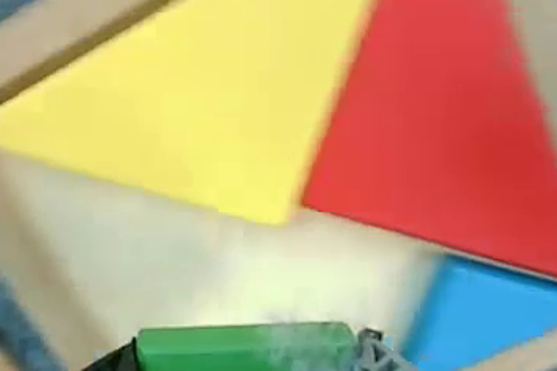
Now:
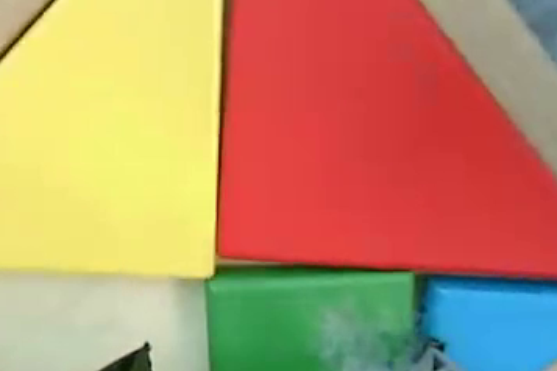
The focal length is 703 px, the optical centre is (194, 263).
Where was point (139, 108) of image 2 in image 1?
[280, 72]
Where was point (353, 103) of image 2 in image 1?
[453, 104]
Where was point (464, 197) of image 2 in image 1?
[516, 196]
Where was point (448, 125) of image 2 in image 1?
[520, 137]
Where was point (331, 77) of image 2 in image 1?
[442, 79]
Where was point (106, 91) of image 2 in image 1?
[256, 52]
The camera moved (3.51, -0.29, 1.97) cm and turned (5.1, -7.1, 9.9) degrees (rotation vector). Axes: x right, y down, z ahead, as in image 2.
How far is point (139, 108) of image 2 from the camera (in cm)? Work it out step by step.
In image 1: (280, 72)
Lens distortion: small
With the camera's turn undone = (280, 72) rotated by (-5.1, 7.1, -9.9) degrees = (338, 115)
Shift in x = 338 - 139 = 199 px
Pixels from centre = 338 - 194 = 144 px
Depth = (focal length * move right - pixels from centre * move ahead) / shift = (703 * 3.51 - 144 * 1.97) / 199 = (2467.53 - 283.68) / 199 = 2183.85 / 199 = 11.0 cm
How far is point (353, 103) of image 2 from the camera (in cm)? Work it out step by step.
In image 1: (453, 104)
Lens distortion: small
With the camera's turn undone = (453, 104) rotated by (-5.1, 7.1, -9.9) degrees = (523, 111)
Shift in x = 523 - 353 = 170 px
Pixels from centre = 523 - 194 = 329 px
Depth = (focal length * move right - pixels from centre * move ahead) / shift = (703 * 3.51 - 329 * 1.97) / 170 = (2467.53 - 648.13) / 170 = 1819.4 / 170 = 10.7 cm
